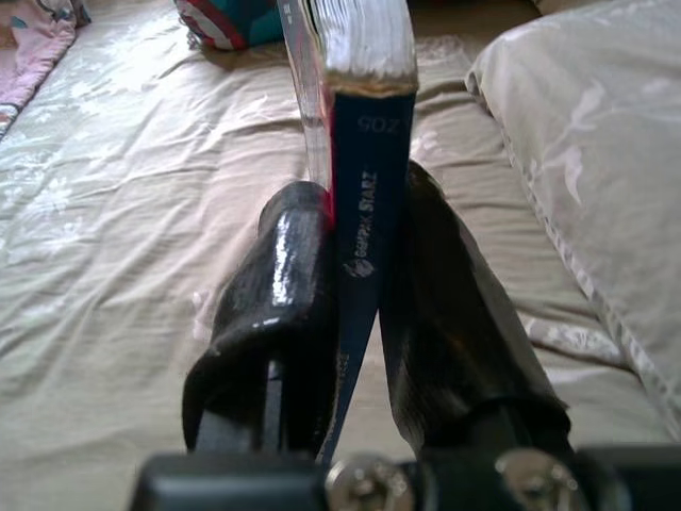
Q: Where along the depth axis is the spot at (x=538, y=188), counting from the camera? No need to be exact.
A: 44cm
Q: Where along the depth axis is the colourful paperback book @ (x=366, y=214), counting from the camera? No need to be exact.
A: 7cm
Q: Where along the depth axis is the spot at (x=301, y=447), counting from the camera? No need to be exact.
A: 8cm
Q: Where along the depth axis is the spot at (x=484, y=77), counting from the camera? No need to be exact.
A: 56cm
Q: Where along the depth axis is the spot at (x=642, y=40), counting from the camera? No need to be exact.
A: 45cm
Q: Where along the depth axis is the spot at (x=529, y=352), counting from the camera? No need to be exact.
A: 7cm
